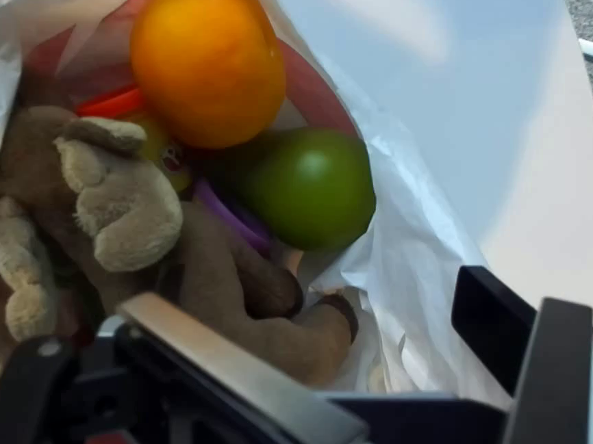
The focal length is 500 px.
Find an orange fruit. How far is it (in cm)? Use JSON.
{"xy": [209, 58], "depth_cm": 19.5}
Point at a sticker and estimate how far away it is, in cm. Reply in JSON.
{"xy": [163, 152], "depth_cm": 24.0}
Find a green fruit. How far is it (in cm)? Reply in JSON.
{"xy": [314, 193], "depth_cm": 23.4}
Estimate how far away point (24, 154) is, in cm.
19.8
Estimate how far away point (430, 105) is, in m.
0.293
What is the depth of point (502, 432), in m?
0.081
